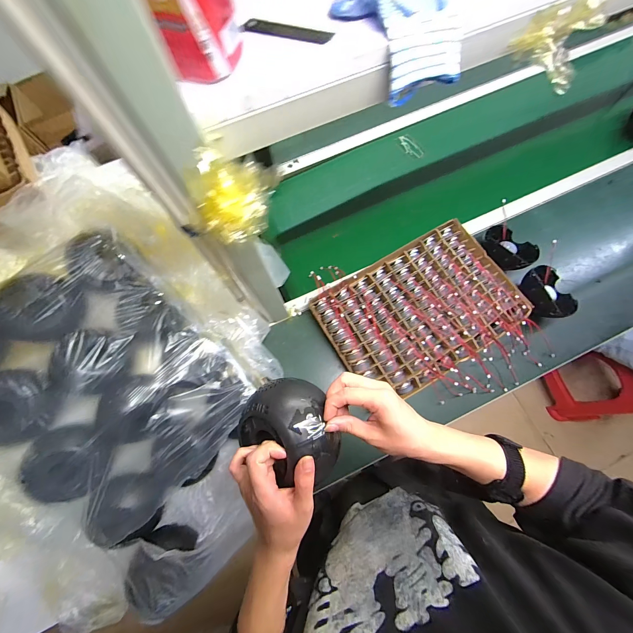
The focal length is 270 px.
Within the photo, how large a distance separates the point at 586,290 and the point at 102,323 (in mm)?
1161

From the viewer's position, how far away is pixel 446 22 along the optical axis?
0.264 m

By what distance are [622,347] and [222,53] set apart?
1300 mm

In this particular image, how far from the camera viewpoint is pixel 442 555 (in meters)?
0.258

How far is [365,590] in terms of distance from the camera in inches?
11.10

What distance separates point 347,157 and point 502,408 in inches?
56.40

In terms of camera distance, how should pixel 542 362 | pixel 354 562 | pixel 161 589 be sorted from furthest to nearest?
pixel 542 362 > pixel 161 589 > pixel 354 562

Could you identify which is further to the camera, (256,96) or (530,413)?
(530,413)

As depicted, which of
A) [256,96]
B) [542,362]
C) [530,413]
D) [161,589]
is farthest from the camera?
[530,413]

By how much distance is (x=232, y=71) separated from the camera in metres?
0.256

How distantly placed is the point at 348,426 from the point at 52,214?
73.9 cm

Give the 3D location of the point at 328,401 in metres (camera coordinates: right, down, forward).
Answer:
(0.014, 0.095, 0.302)

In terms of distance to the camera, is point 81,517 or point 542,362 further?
point 542,362

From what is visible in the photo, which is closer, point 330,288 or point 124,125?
point 124,125

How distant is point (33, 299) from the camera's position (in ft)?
1.572

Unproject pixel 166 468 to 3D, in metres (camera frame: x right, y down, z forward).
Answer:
(-0.283, 0.286, 0.509)

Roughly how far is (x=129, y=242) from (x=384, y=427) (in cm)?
60.2

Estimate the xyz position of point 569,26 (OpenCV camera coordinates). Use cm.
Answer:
(31.3, -35.8, 33.3)

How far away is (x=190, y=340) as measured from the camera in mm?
547

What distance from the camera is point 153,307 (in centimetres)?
55.5

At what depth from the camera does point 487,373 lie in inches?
24.62

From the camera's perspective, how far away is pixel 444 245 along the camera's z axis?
0.703 metres

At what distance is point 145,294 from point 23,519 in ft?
1.355
